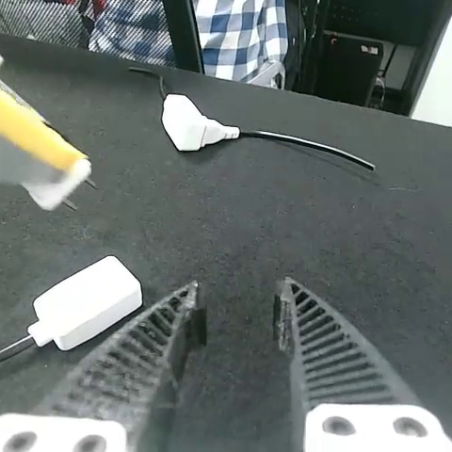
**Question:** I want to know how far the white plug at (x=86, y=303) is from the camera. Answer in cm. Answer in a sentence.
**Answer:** The white plug at (x=86, y=303) is at a depth of 21.7 cm.

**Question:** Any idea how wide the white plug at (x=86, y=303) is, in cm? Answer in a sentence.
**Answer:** Side to side, the width of the white plug at (x=86, y=303) is about 3.4 cm.

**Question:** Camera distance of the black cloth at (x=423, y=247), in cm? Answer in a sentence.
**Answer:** The z-distance from the camera to the black cloth at (x=423, y=247) is 27.7 cm.

